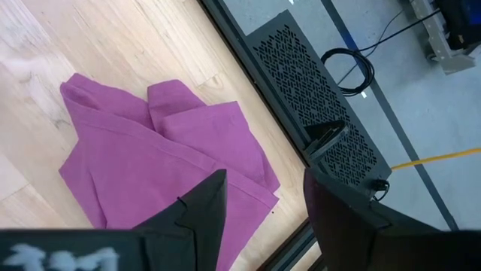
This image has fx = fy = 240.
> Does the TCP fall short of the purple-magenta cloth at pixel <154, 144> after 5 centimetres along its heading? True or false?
True.
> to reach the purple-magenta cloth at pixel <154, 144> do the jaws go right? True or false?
False.
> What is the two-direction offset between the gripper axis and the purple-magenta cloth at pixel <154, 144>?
Left 9.5 centimetres, down 3.2 centimetres.
